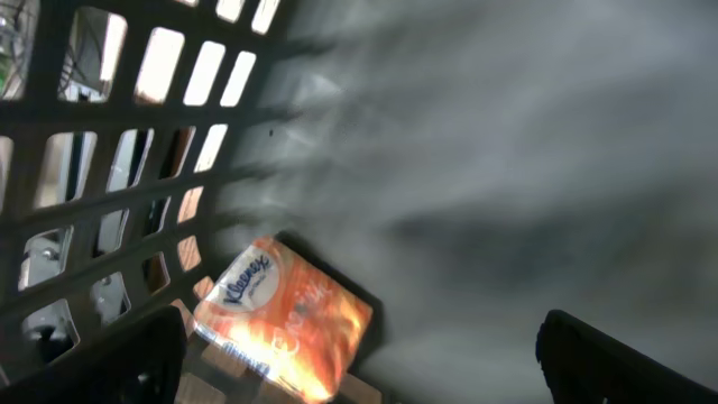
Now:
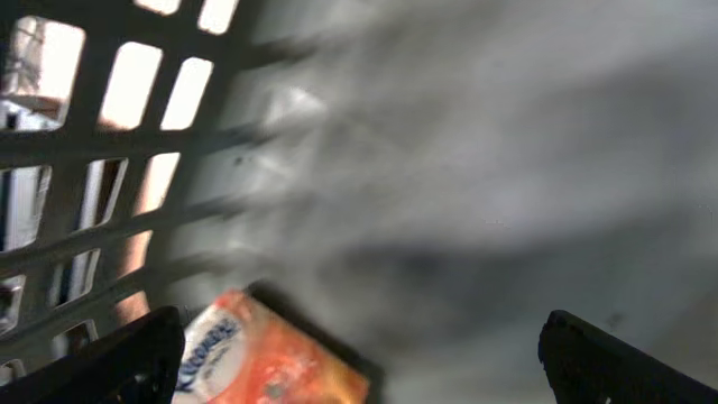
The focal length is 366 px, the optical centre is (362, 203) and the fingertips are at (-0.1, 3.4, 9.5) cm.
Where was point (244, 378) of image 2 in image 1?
[278, 297]
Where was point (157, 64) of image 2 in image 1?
[222, 57]
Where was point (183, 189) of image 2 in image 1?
[229, 153]
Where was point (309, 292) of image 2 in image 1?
[324, 240]
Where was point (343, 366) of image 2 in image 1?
[352, 296]
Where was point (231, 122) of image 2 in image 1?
[268, 101]
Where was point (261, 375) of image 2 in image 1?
[291, 296]
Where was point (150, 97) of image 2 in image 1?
[214, 81]
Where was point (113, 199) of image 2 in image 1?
[183, 158]
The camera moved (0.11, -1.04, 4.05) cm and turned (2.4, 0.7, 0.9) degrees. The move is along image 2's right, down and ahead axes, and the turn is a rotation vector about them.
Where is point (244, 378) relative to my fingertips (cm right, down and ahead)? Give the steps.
Same point in image 1: (278, 297)
Lens distortion: small
With the camera's turn undone = (278, 297) rotated by (-2.4, -0.7, -0.9) degrees = (274, 315)
Parallax in y = 315 - 378 = -63 px
Pixels from centre = 315 - 203 = 112 px
Depth = (focal length * move down - pixels from centre * move ahead) / parallax = (366 * (-1.04) - 112 * 4.05) / (-63) = (-380.64 - 453.6) / (-63) = -834.24 / (-63) = 13.2 cm
Right of the camera = (x - centre x) * depth / focal length = (244 - 362) * 13.2 / 366 = -4.3 cm
Down from the camera = (y - centre y) * depth / focal length = (378 - 203) * 13.2 / 366 = 6.3 cm
Offset = (right, down, depth) - fingertips = (-4.3, 6.3, 13.2) - (-0.1, 3.4, 9.5) = (-4.2, 2.9, 3.7) cm
Between the fingers? no
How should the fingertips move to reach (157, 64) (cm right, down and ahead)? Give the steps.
Same point in image 1: (222, 57)
Lens distortion: small
With the camera's turn undone = (222, 57) rotated by (-2.4, -0.7, -0.9) degrees = (217, 76)
Parallax in x = 217 - 157 = 60 px
Pixels from centre = 217 - 362 = -145 px
Depth = (focal length * move right - pixels from centre * move ahead) / parallax = (366 * 0.11 - (-145) * 4.05) / 60 = (40.26 - (-587.25)) / 60 = 627.51 / 60 = 10.5 cm
Right of the camera = (x - centre x) * depth / focal length = (157 - 362) * 10.5 / 366 = -5.9 cm
Down from the camera = (y - centre y) * depth / focal length = (64 - 203) * 10.5 / 366 = -4.0 cm
Offset = (right, down, depth) - fingertips = (-5.9, -4.0, 10.5) - (-0.1, 3.4, 9.5) = (-5.8, -7.4, 1.0) cm
Between the fingers? no
